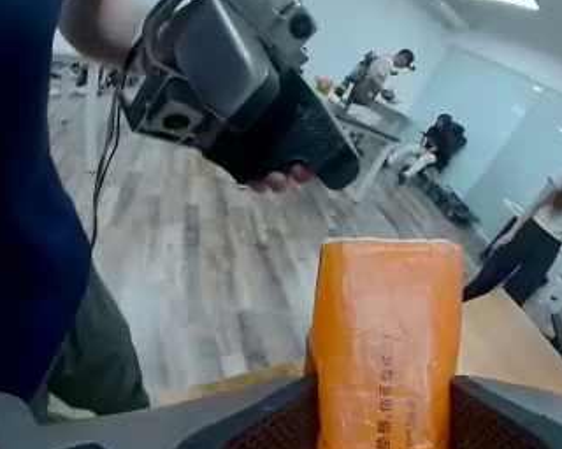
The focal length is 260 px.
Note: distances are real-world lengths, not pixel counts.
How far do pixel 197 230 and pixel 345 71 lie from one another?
3.664 metres

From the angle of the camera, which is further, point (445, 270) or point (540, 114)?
point (540, 114)

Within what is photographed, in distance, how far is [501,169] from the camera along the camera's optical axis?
9.153 ft

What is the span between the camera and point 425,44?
373.0 cm

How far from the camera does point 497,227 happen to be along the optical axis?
9.086 feet

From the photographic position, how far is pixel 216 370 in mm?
1032

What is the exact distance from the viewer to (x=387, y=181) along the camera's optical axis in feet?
10.575

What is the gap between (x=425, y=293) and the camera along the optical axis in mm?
94

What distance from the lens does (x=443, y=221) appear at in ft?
9.589

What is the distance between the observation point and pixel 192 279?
1.354 metres

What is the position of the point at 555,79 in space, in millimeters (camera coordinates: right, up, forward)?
(3380, 2134, 2030)

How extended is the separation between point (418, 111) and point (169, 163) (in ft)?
14.073

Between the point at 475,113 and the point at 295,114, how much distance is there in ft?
14.858

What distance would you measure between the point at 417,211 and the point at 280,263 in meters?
2.085

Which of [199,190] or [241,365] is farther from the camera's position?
[199,190]

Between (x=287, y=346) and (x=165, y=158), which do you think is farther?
(x=165, y=158)

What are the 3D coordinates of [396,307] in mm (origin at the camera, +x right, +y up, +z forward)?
(45, -35, 98)

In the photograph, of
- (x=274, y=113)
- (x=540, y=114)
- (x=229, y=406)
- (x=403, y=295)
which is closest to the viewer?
(x=229, y=406)

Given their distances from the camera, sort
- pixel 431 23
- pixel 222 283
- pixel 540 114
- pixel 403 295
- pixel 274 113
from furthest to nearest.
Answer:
1. pixel 431 23
2. pixel 540 114
3. pixel 222 283
4. pixel 274 113
5. pixel 403 295

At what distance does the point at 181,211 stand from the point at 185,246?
295 mm

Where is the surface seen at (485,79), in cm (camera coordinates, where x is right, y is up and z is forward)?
(296.5, 243.0, 305.0)

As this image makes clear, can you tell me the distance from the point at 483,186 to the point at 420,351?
13.515 feet

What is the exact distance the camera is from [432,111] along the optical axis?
3.973 meters
